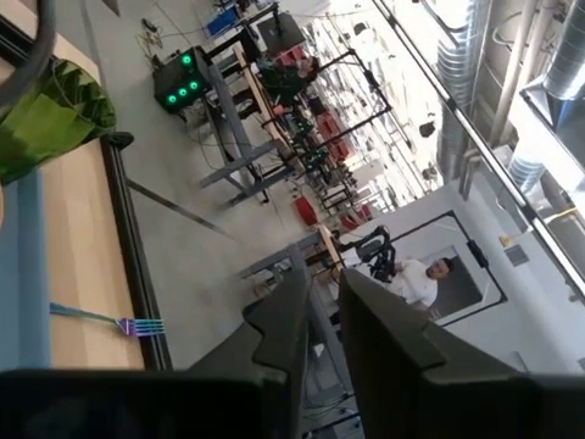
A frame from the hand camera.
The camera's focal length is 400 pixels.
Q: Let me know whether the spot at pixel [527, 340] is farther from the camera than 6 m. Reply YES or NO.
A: NO
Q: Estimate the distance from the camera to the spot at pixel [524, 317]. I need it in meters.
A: approx. 3.76 m
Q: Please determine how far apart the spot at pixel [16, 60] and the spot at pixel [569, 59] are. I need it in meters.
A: approx. 2.57 m
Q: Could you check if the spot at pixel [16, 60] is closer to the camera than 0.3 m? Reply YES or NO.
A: NO
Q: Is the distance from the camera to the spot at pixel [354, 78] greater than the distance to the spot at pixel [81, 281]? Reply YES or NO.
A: YES
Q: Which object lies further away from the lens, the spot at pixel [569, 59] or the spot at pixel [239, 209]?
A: the spot at pixel [239, 209]
